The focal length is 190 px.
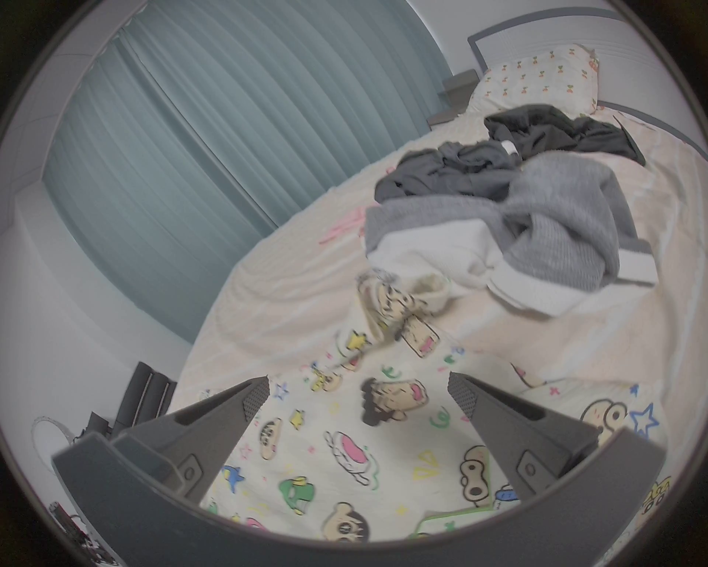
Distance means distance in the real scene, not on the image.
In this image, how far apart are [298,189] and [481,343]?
1.281 metres

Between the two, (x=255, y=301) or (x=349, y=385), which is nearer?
(x=349, y=385)

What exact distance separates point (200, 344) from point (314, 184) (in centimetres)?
107.9

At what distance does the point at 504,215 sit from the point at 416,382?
0.163 metres

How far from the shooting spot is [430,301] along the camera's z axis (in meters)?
0.161

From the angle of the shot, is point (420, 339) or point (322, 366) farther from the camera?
point (322, 366)

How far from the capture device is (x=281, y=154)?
988mm

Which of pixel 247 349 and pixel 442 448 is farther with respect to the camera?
pixel 247 349

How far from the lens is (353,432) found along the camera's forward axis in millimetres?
144

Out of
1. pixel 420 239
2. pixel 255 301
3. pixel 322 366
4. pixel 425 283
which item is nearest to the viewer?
pixel 425 283

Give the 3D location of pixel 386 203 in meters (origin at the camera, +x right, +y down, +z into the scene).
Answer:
(0.045, -0.109, 0.248)

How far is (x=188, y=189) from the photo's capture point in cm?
93.6

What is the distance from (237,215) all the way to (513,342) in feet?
4.752

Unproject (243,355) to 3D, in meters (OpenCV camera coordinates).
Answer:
(-0.218, 0.141, 0.334)

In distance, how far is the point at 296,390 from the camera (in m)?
0.211

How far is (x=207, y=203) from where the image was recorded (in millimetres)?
1027

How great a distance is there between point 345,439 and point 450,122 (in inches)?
48.97

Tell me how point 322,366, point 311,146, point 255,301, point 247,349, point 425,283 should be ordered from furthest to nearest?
point 311,146
point 255,301
point 247,349
point 322,366
point 425,283

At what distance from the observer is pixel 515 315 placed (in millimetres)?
133

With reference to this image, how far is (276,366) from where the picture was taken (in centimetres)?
26.1

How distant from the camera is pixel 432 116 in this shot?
1.048 m

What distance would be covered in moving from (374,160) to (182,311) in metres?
2.080

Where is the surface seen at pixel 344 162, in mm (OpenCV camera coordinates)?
(-57, -775, 1097)
